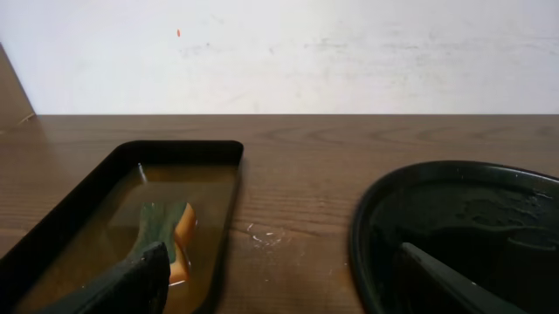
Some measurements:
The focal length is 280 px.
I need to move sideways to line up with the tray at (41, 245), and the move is 24 cm left.
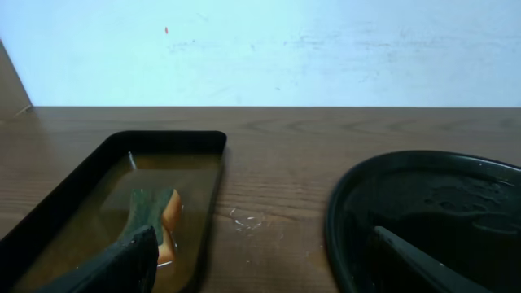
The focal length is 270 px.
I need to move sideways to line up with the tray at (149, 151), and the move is 19 cm left.
